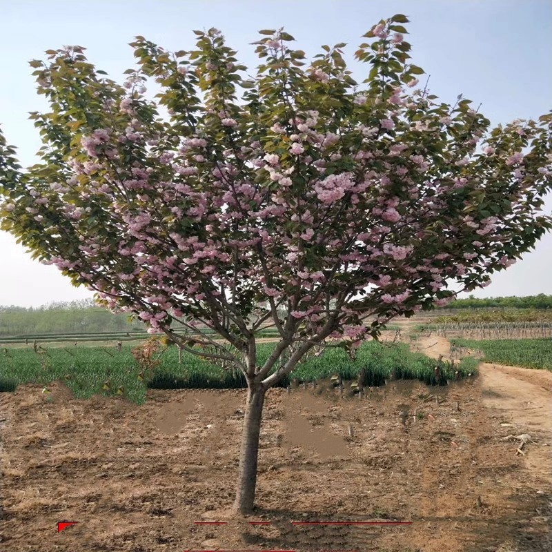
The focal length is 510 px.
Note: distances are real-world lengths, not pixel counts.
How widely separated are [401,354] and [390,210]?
49.5ft

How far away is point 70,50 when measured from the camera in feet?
19.1

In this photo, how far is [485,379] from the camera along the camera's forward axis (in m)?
17.1

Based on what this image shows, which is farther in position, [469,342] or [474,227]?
[469,342]

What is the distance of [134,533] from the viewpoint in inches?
254

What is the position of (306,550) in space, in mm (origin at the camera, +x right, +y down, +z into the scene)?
(365, 3262, 6035)

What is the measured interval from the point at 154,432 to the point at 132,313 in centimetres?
518

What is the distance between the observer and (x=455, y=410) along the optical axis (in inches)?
516

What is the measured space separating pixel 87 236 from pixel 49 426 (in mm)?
7259

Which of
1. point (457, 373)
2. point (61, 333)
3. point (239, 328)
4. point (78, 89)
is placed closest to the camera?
point (78, 89)

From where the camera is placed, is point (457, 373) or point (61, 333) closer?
point (457, 373)

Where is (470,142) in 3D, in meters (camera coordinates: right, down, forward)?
(2.43, -1.67, 6.34)

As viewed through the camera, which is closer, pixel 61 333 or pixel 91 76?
pixel 91 76

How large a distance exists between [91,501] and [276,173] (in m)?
5.72

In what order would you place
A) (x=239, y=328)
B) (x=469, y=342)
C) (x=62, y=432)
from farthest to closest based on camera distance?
1. (x=469, y=342)
2. (x=62, y=432)
3. (x=239, y=328)

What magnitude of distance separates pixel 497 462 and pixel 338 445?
9.84ft

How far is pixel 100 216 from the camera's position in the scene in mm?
5766

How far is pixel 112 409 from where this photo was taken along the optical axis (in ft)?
43.3

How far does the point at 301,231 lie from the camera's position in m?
5.27

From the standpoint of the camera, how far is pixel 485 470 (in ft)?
29.8

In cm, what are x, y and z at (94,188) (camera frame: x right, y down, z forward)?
(-235, -114, 657)

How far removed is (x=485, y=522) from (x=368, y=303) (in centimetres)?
345

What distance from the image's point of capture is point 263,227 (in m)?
5.97
